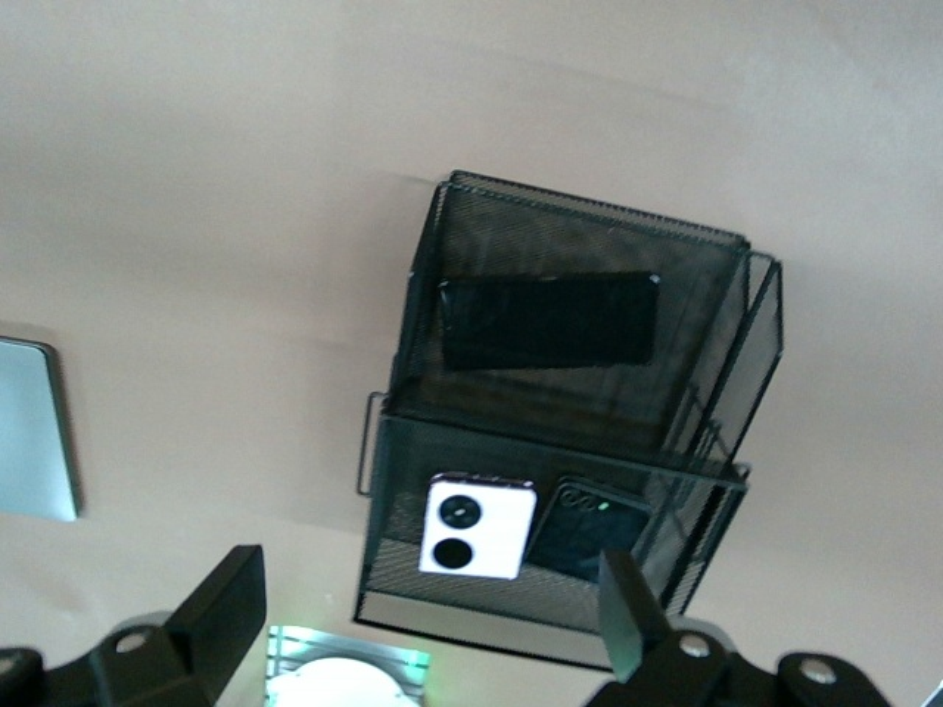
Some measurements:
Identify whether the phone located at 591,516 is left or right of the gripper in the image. I'm going with right.
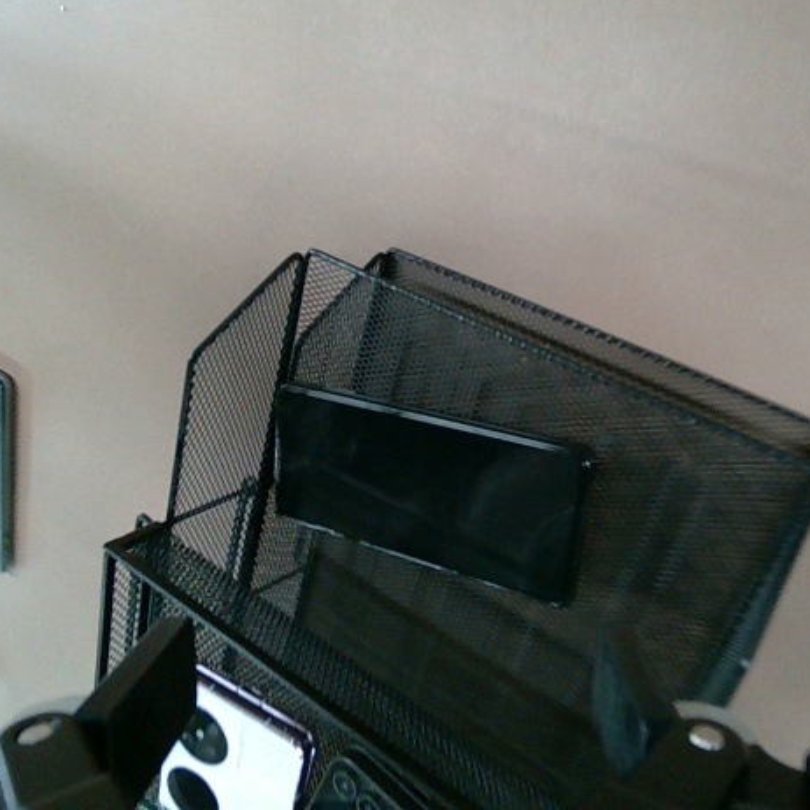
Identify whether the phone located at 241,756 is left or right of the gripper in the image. I'm going with left.
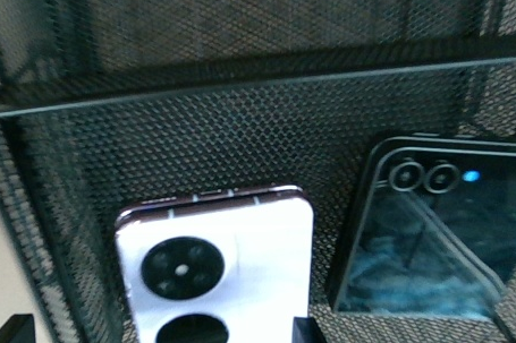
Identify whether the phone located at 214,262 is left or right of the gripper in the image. I'm going with right.
